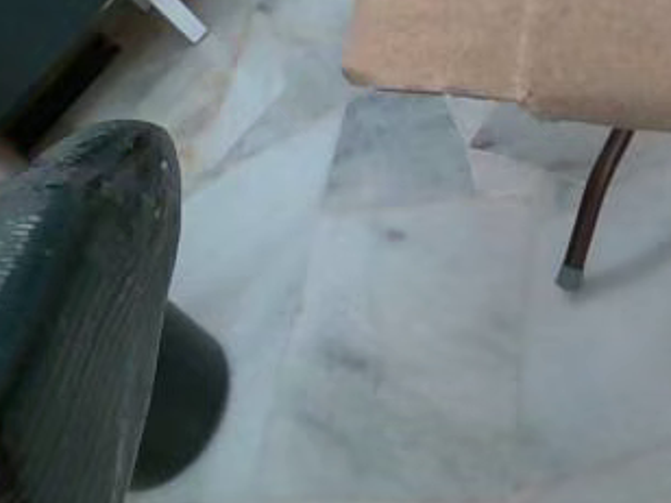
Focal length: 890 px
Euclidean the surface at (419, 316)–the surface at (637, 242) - 26 cm.
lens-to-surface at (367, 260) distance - 112 cm.
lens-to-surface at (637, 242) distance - 91 cm.
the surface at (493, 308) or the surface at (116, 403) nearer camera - The surface at (116, 403).
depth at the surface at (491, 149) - 109 cm.
